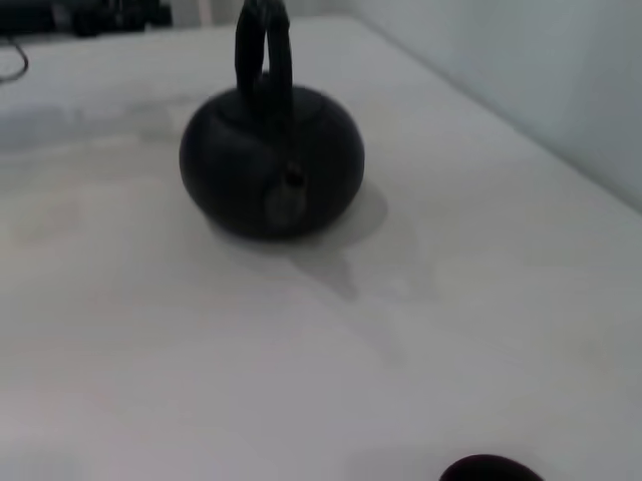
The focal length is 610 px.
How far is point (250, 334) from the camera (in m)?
0.354
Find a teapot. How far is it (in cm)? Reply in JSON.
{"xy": [272, 162], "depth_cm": 37.5}
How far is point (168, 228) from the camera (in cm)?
43.7
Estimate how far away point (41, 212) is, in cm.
45.2
